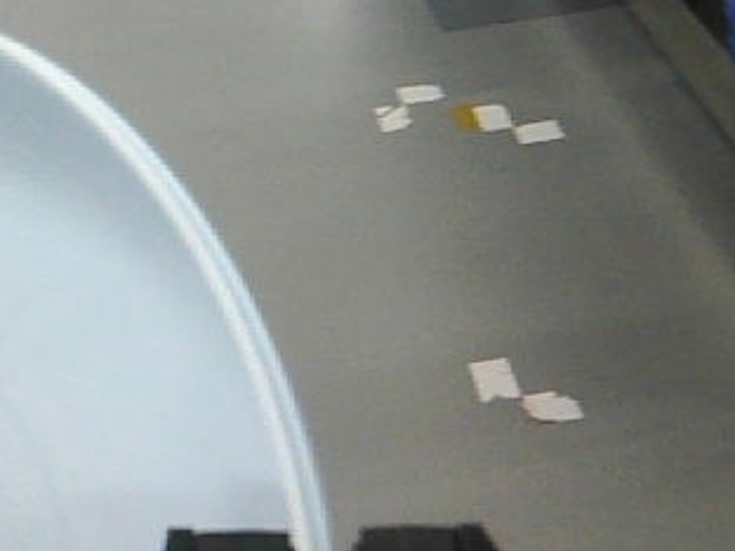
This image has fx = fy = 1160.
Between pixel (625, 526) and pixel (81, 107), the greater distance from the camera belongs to pixel (625, 526).
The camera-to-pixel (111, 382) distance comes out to 16.7 cm.
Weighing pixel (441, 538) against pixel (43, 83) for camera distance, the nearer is pixel (441, 538).
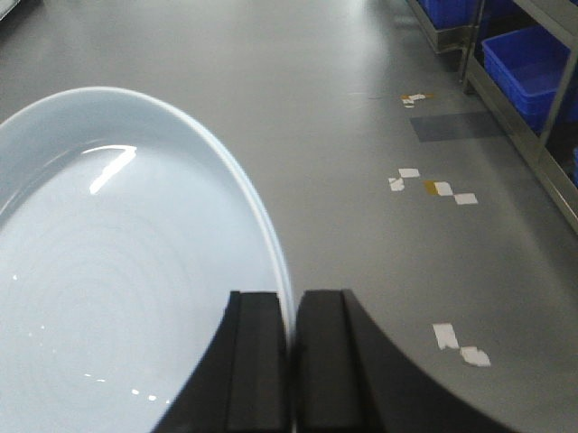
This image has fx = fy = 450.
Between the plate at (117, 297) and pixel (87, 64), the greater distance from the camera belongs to pixel (87, 64).
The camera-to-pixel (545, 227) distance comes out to 143.7 cm.
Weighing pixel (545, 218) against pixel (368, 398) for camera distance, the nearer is pixel (368, 398).
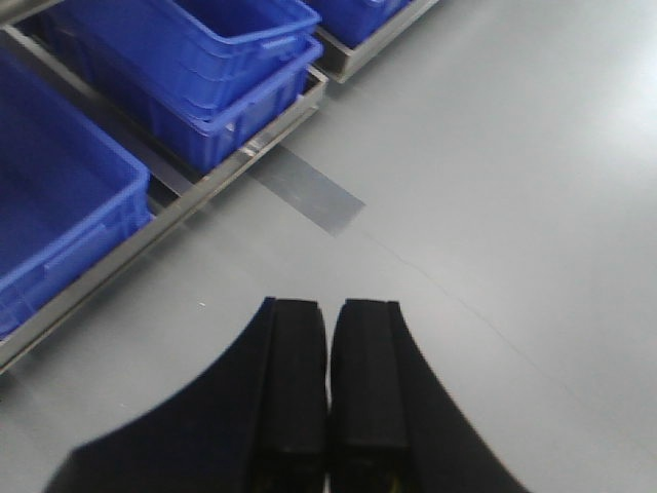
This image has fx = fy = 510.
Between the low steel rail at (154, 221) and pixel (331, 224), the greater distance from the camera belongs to pixel (331, 224).
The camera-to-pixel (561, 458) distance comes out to 106.7 cm.
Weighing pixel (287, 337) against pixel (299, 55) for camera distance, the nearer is pixel (287, 337).
